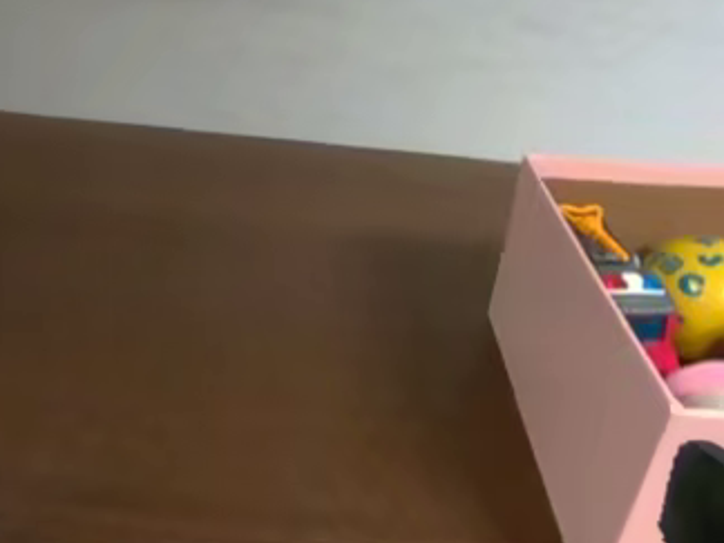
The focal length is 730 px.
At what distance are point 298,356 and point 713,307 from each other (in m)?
0.209

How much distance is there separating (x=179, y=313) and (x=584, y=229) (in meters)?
0.224

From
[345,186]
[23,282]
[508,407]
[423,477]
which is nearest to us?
[423,477]

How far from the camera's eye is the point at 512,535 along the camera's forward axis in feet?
1.003

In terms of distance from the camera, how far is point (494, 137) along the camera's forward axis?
2.042 ft

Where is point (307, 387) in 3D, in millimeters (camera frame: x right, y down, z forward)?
(-28, 58, 369)

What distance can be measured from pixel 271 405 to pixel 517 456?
11.8cm

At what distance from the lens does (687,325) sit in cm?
36.6

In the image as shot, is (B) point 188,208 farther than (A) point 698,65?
No

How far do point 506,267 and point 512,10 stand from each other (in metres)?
0.262

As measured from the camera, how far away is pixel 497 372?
39.3 centimetres

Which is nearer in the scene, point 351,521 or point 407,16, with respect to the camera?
point 351,521

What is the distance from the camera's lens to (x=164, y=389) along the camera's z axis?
35.7cm

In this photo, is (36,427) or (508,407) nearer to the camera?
(36,427)

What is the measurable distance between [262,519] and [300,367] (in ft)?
0.313

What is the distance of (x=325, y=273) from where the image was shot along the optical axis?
458mm

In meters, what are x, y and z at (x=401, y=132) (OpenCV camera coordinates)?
(0.033, -0.120, 0.625)

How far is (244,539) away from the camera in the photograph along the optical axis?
29.1cm

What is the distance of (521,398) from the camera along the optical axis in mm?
368

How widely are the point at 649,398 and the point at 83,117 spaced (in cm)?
55.2

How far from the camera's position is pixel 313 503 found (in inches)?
12.14

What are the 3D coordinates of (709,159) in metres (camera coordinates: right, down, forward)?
(0.294, -0.095, 0.622)

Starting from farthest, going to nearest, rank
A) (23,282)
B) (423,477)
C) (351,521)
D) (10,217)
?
1. (10,217)
2. (23,282)
3. (423,477)
4. (351,521)
